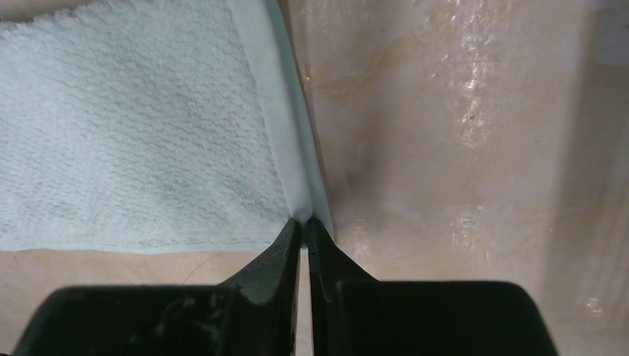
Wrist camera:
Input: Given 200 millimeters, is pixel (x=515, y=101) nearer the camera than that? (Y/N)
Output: Y
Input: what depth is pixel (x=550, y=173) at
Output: 117 millimeters
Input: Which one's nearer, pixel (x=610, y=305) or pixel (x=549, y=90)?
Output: pixel (x=549, y=90)
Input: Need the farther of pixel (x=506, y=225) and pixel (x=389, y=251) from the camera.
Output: pixel (x=389, y=251)
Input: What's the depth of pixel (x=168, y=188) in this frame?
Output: 153 millimeters
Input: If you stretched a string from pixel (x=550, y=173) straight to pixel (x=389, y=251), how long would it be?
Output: 73 millimeters
